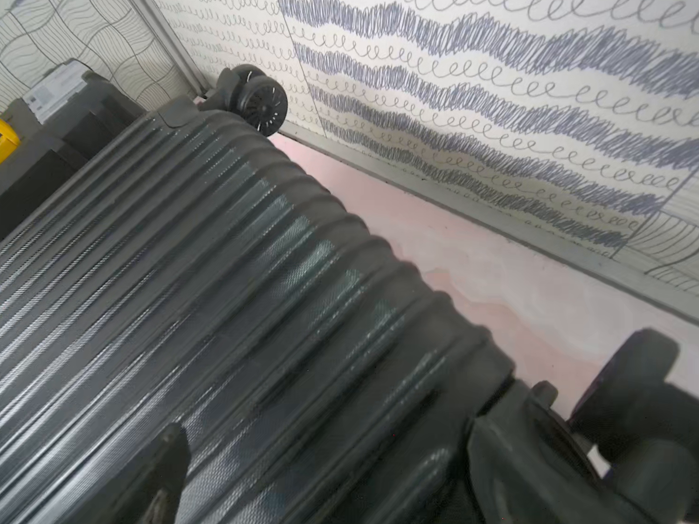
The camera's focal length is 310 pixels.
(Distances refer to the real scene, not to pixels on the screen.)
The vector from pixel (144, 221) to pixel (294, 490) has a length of 6.7 in.
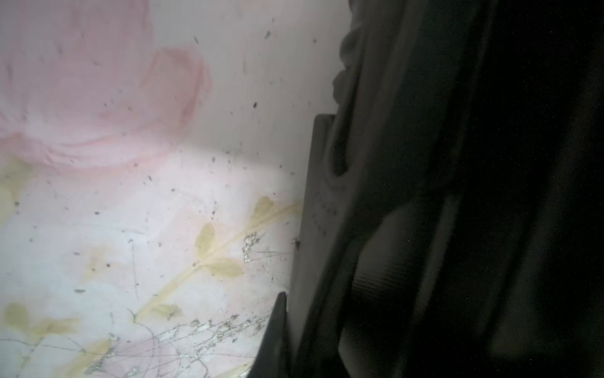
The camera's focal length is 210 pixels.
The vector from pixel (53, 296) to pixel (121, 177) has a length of 3.3 in.
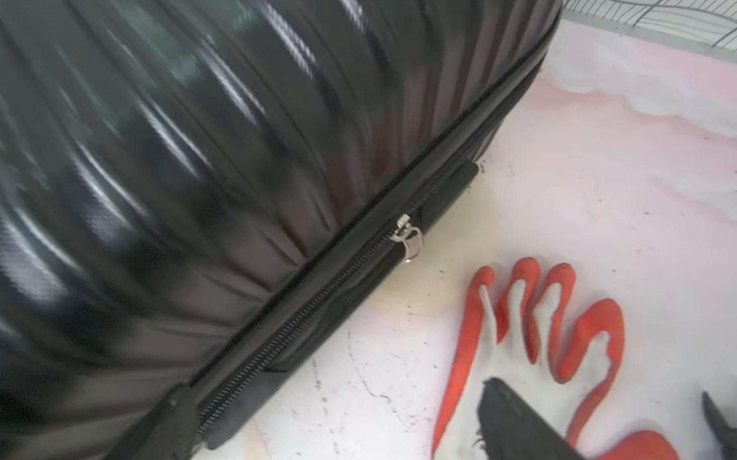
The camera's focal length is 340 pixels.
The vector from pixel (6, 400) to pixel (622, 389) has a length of 12.2 in.
